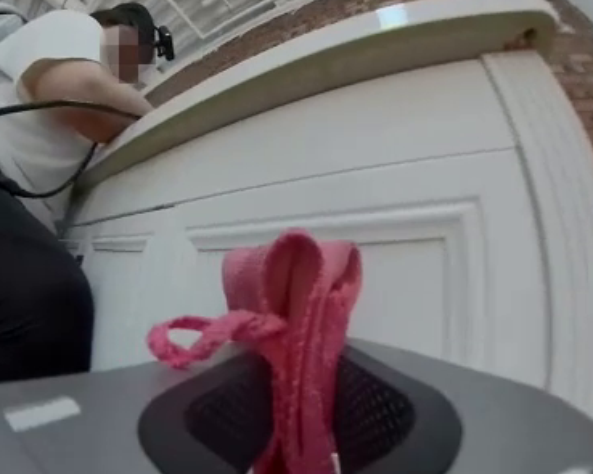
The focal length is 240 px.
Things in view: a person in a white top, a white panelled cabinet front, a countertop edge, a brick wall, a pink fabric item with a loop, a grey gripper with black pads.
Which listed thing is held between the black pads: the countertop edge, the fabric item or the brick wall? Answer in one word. Fabric
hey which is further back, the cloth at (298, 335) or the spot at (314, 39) spot at (314, 39)
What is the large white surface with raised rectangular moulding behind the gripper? It is the panelled front of a white cabinet or counter.
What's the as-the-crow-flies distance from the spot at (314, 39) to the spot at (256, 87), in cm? 6.9
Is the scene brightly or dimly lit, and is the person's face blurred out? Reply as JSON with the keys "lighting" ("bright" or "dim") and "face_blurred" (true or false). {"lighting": "bright", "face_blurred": true}
